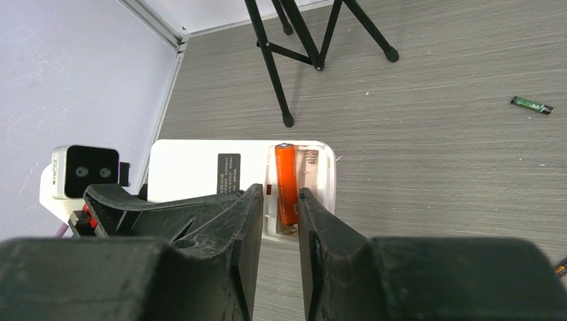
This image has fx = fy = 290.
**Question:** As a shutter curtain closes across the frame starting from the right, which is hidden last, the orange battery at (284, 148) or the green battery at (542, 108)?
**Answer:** the orange battery

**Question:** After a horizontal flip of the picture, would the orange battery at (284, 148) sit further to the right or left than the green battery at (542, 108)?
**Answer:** right

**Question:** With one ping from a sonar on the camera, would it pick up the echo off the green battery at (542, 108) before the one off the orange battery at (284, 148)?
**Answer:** no

